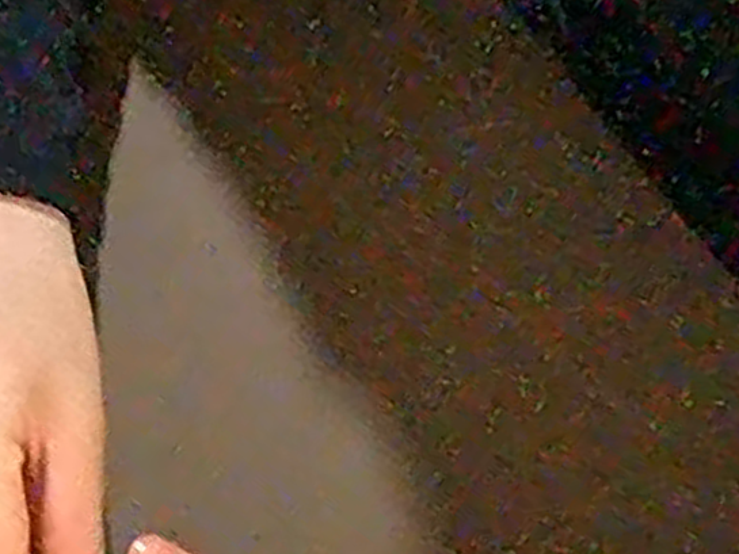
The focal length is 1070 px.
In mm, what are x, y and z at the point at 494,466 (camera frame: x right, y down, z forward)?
(44, 69, 388)

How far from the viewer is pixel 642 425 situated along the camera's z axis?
1.255 ft

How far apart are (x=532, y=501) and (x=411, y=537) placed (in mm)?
45

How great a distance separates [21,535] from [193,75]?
0.678ft

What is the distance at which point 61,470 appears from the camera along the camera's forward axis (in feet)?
0.831

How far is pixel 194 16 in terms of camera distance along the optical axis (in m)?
0.391

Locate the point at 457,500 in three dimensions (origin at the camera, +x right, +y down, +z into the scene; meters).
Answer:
(0.031, 0.081, 0.386)

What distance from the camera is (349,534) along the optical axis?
0.380 m

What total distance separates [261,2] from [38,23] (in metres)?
0.081

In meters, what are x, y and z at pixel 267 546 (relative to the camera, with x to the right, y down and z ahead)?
(-0.037, 0.096, 0.375)

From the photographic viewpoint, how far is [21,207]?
0.285 meters

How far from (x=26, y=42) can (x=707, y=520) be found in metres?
0.283

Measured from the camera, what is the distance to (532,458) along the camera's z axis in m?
0.387

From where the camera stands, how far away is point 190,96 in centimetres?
39.3

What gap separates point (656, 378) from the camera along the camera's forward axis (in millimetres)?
386

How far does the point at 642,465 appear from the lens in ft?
1.241
